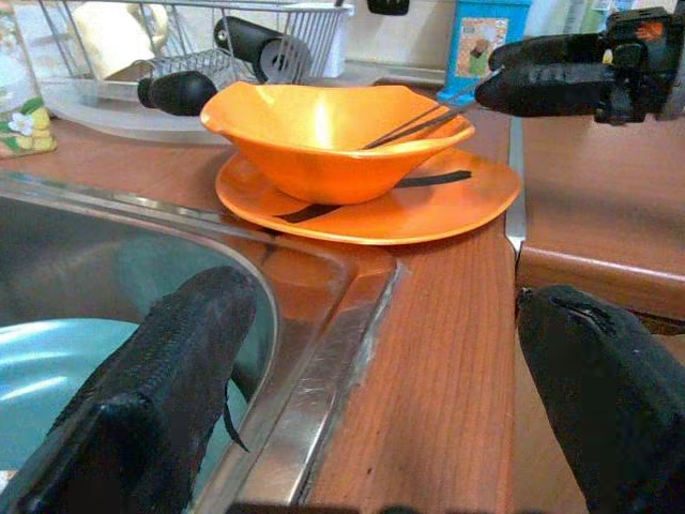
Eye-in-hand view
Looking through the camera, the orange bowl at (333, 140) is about 37.3 centimeters away.
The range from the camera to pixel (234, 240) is 27.2 centimeters.
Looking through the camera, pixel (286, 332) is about 20.8 centimeters away.
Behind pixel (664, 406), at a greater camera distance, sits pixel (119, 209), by 23.6 centimeters.
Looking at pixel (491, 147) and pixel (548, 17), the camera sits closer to pixel (491, 147).
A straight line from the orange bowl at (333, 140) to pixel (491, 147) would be 19.3 centimeters long.
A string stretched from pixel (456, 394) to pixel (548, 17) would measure 67.8 centimeters.
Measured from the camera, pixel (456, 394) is 18.4 centimeters away.
